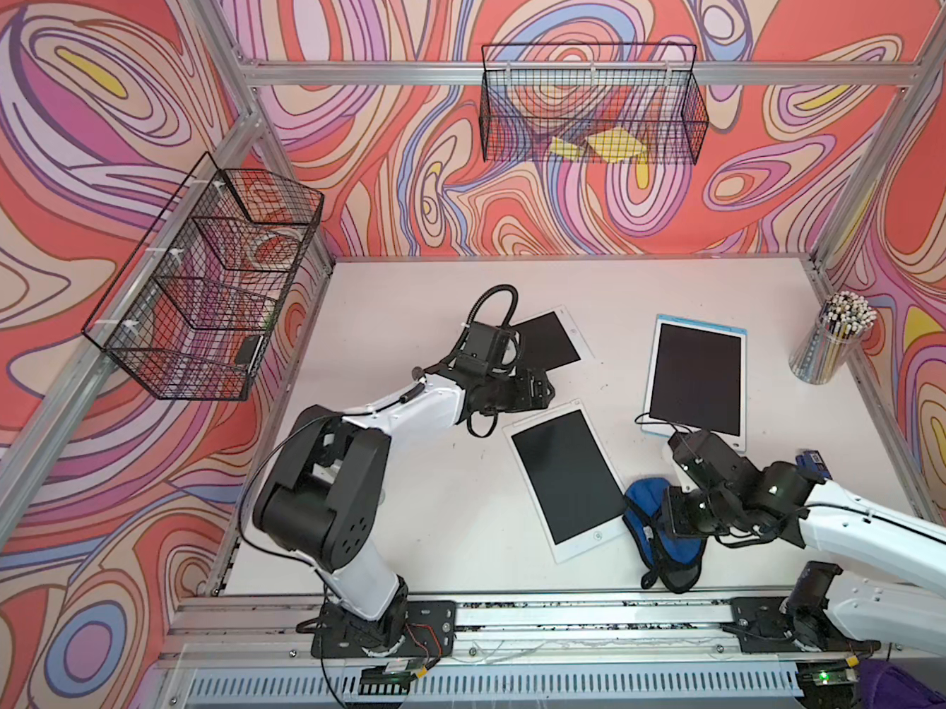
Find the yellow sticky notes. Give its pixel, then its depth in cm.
(612, 143), 92.7 cm
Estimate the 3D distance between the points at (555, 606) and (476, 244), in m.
0.777
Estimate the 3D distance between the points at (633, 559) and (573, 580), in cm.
9.9
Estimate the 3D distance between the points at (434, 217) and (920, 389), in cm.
103.3
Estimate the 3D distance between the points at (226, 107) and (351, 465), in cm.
75.6
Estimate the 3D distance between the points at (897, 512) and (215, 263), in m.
0.969
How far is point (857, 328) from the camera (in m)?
0.881
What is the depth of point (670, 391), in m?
1.003
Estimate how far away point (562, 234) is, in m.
1.227
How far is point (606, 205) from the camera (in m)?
1.170
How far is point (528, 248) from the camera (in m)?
1.257
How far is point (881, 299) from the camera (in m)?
1.032
